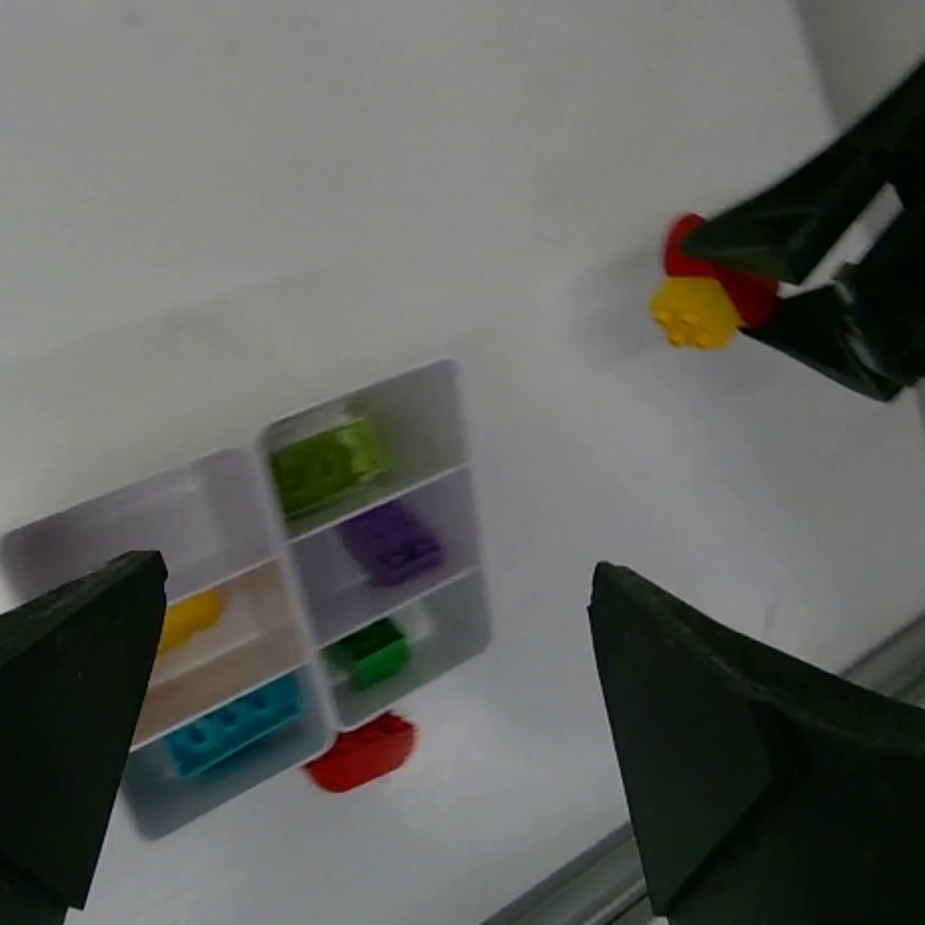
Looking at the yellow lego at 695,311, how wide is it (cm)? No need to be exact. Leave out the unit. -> 4
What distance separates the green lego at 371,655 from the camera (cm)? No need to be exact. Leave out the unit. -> 40
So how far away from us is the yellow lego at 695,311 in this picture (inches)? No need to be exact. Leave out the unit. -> 15
